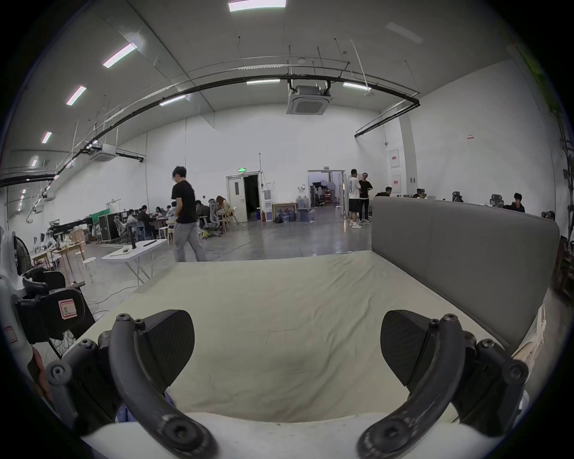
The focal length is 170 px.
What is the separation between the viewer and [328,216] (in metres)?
7.560

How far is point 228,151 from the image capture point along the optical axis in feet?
21.829

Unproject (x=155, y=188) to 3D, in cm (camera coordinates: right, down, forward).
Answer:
(-648.5, -205.4, 660.6)

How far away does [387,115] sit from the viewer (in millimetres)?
6020

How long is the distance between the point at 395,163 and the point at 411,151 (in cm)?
99.0

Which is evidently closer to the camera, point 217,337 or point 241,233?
point 217,337

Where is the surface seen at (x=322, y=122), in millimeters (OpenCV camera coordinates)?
(1603, -4881, 6664)

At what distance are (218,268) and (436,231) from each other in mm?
1557

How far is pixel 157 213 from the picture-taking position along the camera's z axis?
17.353 feet

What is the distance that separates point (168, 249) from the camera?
374.7 centimetres

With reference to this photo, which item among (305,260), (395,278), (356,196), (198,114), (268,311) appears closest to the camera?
(268,311)

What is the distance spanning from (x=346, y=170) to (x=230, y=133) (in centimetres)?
545.7

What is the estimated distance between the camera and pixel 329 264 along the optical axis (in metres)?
1.291

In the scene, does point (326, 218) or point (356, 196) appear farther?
point (326, 218)

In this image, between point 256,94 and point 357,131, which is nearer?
point 256,94

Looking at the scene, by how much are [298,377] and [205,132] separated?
8576 millimetres

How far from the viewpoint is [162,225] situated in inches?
201.06

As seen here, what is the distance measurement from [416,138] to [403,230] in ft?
26.210

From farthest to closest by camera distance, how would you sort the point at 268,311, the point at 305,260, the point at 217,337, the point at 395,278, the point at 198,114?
the point at 198,114, the point at 305,260, the point at 395,278, the point at 268,311, the point at 217,337

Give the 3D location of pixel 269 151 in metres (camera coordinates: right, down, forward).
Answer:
(-0.762, -3.378, 6.782)

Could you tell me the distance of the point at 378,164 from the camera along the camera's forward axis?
7152mm

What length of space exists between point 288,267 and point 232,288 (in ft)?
1.525

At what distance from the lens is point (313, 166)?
703.4cm
